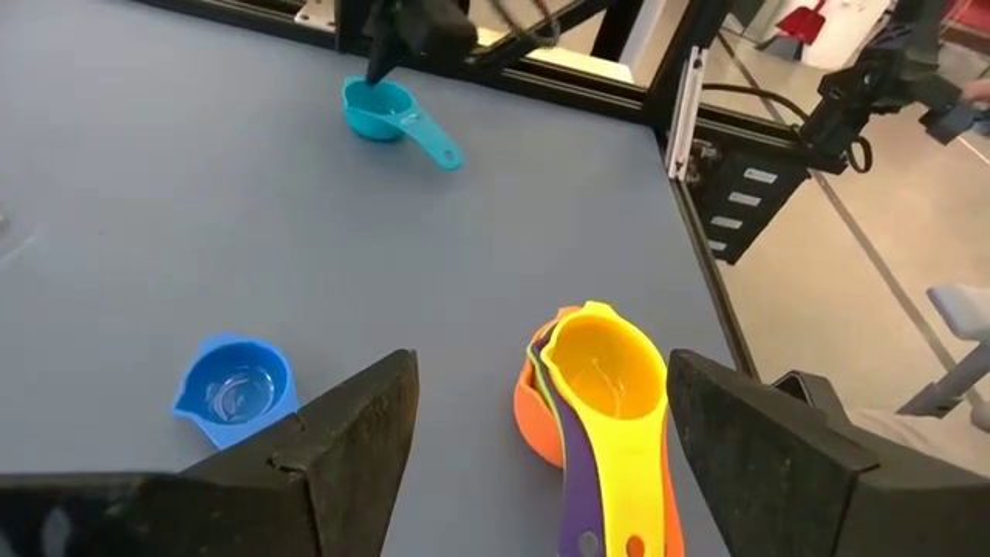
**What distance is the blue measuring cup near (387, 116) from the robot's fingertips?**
About 0.395 metres.

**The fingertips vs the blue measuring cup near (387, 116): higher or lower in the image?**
Lower.

